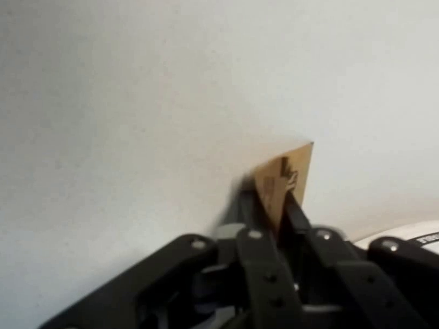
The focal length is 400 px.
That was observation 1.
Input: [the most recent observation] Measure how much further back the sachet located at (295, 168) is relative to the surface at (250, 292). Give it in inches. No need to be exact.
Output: 3 inches
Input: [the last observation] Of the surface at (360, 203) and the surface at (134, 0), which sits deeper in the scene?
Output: the surface at (360, 203)
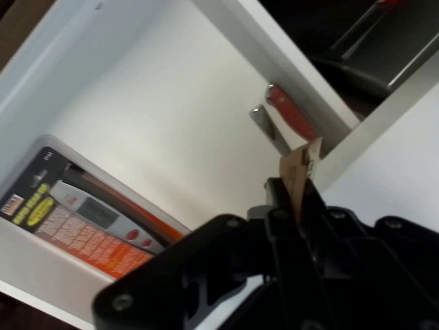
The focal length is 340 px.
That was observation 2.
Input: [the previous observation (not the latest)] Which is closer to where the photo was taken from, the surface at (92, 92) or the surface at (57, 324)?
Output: the surface at (57, 324)
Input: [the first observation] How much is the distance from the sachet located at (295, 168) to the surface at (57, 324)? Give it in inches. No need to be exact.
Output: 4 inches
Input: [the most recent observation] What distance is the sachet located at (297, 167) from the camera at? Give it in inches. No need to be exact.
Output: 6 inches
